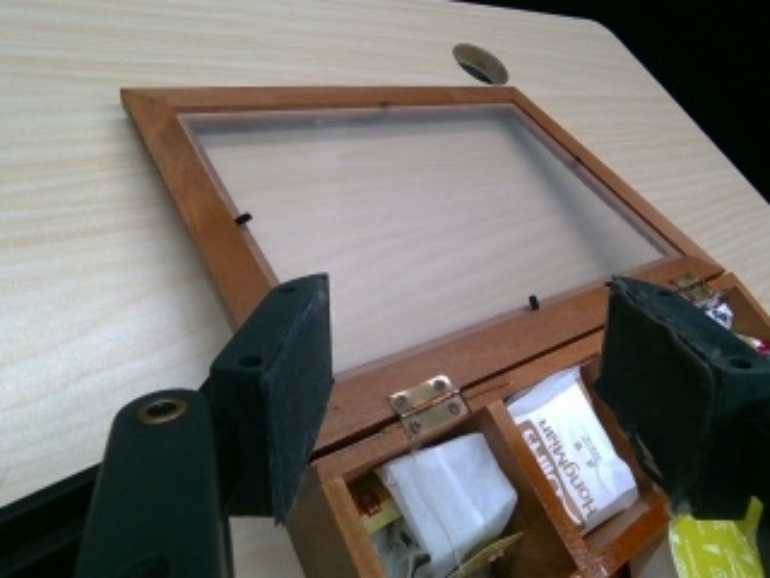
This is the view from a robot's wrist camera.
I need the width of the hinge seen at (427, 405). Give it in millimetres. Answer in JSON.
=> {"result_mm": 14}
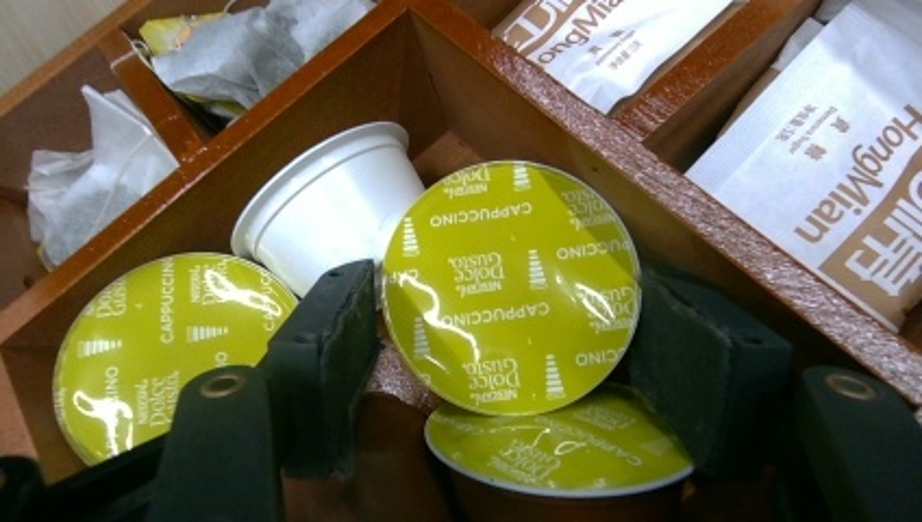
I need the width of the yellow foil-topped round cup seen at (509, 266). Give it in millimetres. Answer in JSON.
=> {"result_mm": 47}
